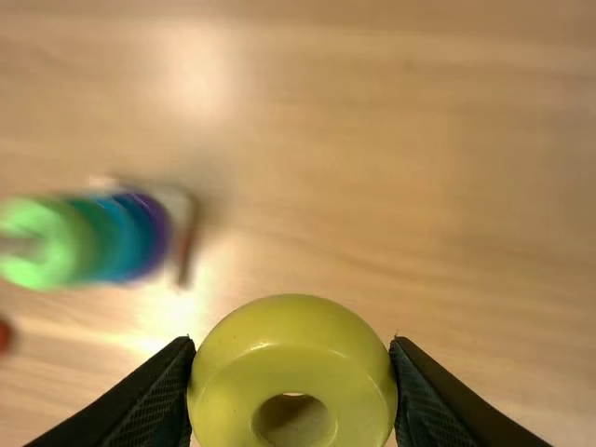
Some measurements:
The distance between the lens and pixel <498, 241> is 279 mm.
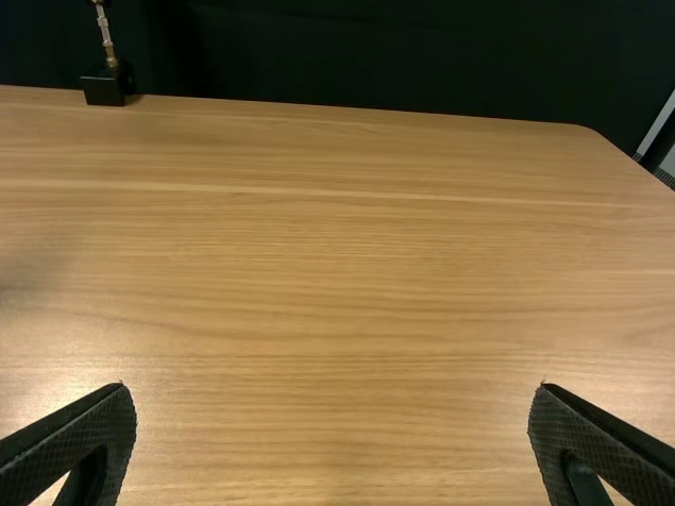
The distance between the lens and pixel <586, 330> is 307 mm.
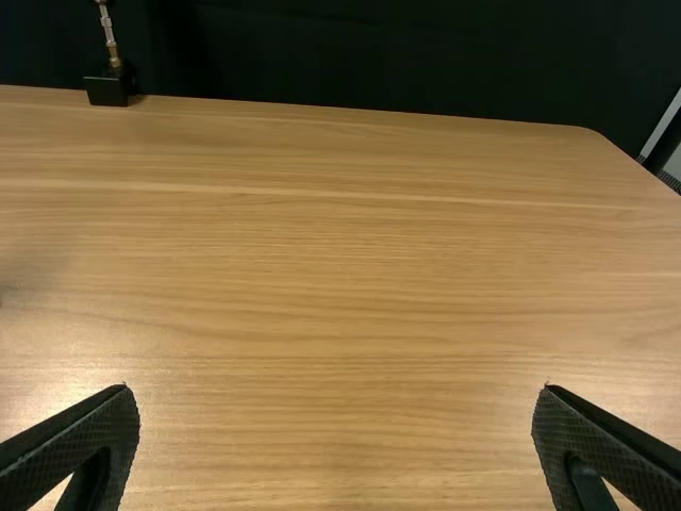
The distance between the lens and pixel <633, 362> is 285 mm.
